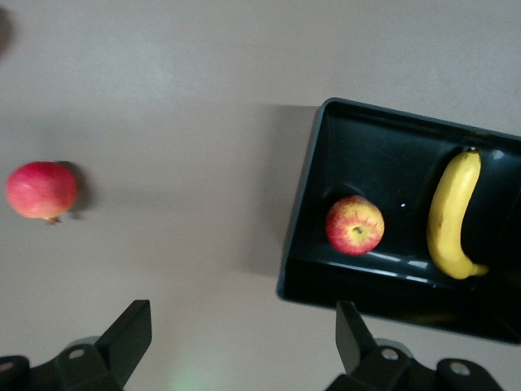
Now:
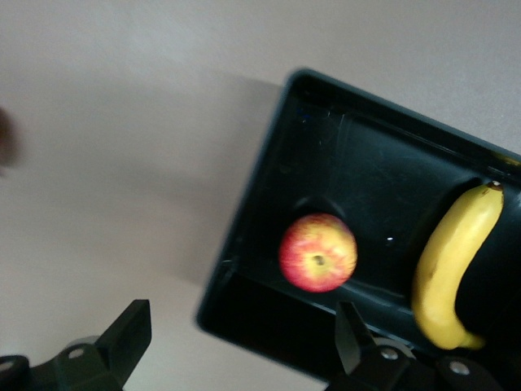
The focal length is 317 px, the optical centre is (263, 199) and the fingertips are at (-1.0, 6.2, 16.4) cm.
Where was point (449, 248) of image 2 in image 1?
[449, 202]
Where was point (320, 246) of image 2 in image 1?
[358, 220]
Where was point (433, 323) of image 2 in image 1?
[447, 261]
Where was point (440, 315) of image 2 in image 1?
[451, 254]
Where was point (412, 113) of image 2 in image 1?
[407, 114]
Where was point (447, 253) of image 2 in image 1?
[448, 206]
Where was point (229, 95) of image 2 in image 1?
[262, 120]
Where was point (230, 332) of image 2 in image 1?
[305, 298]
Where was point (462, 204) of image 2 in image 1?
[452, 169]
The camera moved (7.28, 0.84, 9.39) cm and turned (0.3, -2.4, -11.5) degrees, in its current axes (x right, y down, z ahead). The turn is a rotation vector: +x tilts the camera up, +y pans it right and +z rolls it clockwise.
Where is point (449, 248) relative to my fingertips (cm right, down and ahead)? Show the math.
Match in image 1: (449, 202)
Lens distortion: small
Corrected for the turn = (449, 202) rotated by (-0.3, 2.4, 11.5) degrees = (463, 243)
Disparity in x = 463 − 449 = 14 px
Pixels from centre = 463 − 263 = 200 px
Depth = (focal length × move right − pixels from centre × move ahead) / disparity = (317 × 7.28 − 200 × 9.39) / 14 = (2307.76 − 1878) / 14 = 429.76 / 14 = 30.7 cm
Right of the camera ≈ 18.3 cm
Down from the camera ≈ 4.9 cm
From the fingertips = (right, down, depth) − fingertips = (18.3, 4.9, 30.7) − (-1.0, 6.2, 16.4) = (19.3, -1.3, 14.3) cm
Between the fingers? no
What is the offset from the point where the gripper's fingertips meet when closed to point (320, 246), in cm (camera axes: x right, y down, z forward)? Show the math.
Match in image 1: (358, 220)
Lens distortion: small
Corrected for the turn = (358, 220) rotated by (-0.3, 2.4, 11.5) degrees = (366, 242)
Disparity in x = 366 − 320 = 46 px
Pixels from centre = 366 − 263 = 103 px
Depth = (focal length × move right − pixels from centre × move ahead) / disparity = (317 × 7.28 − 103 × 9.39) / 46 = (2307.76 − 967.17) / 46 = 1340.59 / 46 = 29.1 cm
Right of the camera = (x − centre x) × depth / focal length = (320 − 263) × 29.1 / 317 = 5.2 cm
Down from the camera = (y − centre y) × depth / focal length = (246 − 199) × 29.1 / 317 = 4.3 cm
From the fingertips = (right, down, depth) − fingertips = (5.2, 4.3, 29.1) − (-1.0, 6.2, 16.4) = (6.2, -1.9, 12.7) cm
Between the fingers? no
